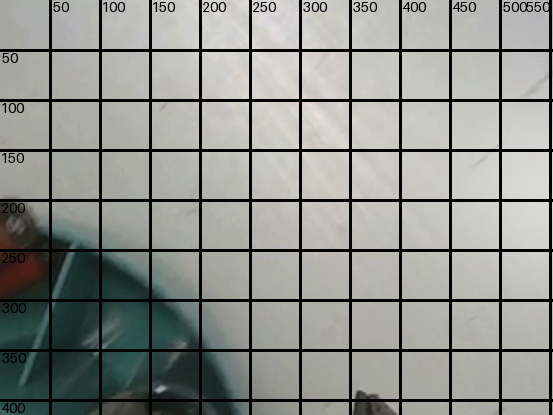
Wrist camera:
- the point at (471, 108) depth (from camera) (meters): 0.315
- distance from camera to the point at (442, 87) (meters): 0.314
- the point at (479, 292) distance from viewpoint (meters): 0.316
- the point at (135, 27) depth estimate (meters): 0.309
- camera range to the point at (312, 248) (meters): 0.312
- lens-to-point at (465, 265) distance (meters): 0.315
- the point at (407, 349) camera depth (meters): 0.314
